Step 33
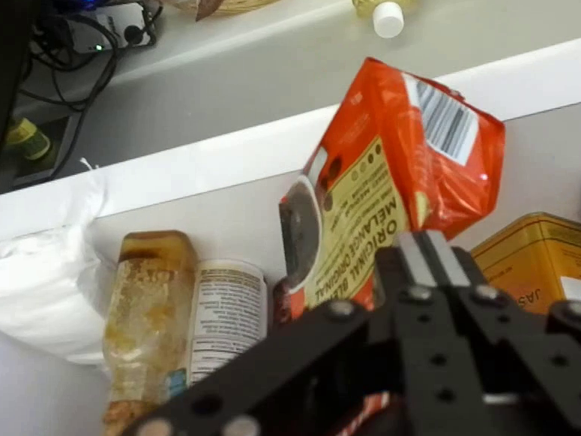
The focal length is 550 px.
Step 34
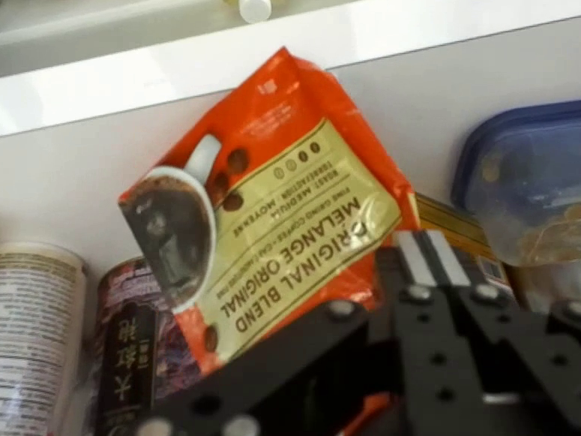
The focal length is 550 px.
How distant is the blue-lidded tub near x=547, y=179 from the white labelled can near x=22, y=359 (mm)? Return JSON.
{"estimate_mm": 247}

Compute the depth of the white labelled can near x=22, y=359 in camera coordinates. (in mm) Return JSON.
{"estimate_mm": 257}

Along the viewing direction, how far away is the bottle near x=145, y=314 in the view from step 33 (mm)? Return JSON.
{"estimate_mm": 310}

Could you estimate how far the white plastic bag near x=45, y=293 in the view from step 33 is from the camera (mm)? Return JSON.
{"estimate_mm": 333}

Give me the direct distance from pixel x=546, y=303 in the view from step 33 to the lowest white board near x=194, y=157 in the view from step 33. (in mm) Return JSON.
{"estimate_mm": 209}

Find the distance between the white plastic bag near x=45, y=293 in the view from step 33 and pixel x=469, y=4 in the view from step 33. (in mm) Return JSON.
{"estimate_mm": 494}

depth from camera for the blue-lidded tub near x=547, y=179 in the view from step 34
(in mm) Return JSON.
{"estimate_mm": 230}

